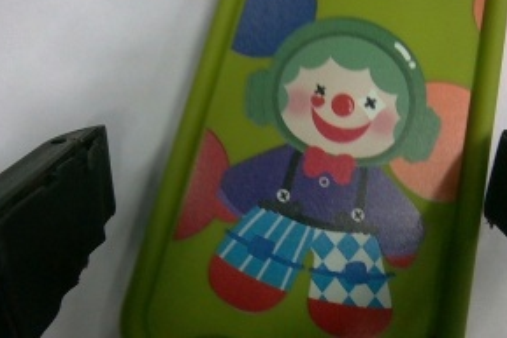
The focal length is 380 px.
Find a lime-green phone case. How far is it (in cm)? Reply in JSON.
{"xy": [311, 240], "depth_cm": 8.9}
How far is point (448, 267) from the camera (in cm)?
8.8
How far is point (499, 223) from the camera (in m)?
0.084
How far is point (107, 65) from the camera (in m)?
0.112
